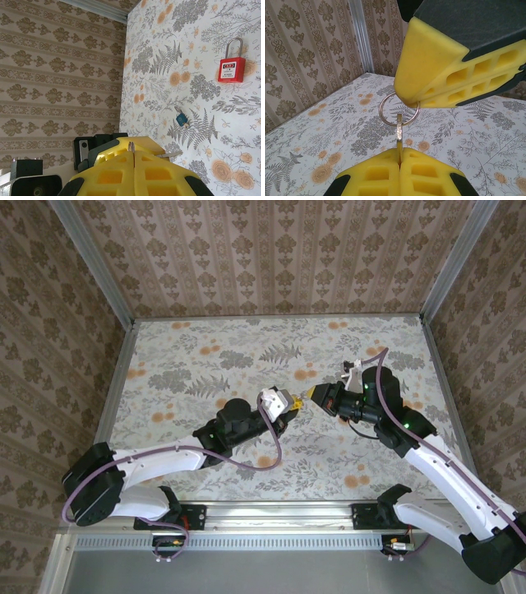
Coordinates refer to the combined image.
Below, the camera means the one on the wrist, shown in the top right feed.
Is it the point at 317,155 or the point at 492,57 that's farther from the camera? Answer: the point at 317,155
The point at 430,82 nearer to the lens than the point at 480,117? True or false? Answer: true
Determine whether the thin flat metal strip at 399,128 is positioned farther from the camera than the point at 285,32. True or false? Answer: false
Please report the distance between the lens and the point at 472,87. (in millimeters) Answer: 92 mm
